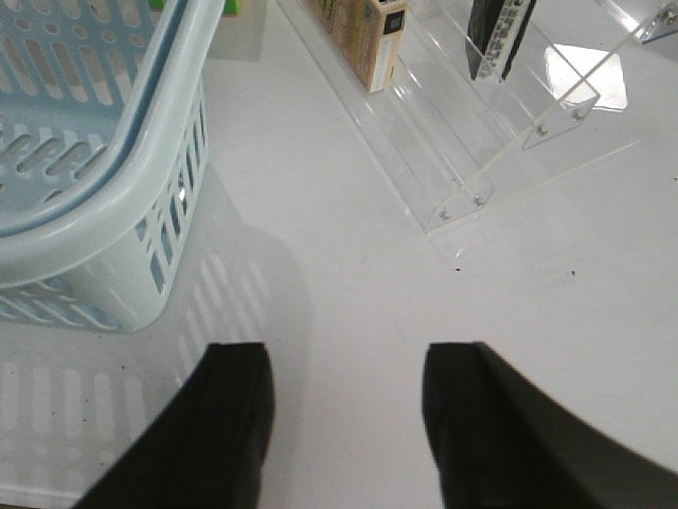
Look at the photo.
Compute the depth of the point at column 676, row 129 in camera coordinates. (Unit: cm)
Approximately 47.3 centimeters.
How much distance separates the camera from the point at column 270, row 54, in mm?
Depth: 479 millimeters.
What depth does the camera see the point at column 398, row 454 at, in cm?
Approximately 32.7 centimeters.
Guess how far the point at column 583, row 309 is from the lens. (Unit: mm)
It's about 382 millimeters away.
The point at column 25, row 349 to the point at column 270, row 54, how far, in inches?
It's about 12.3 inches.
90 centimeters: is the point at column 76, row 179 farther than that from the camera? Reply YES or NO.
NO
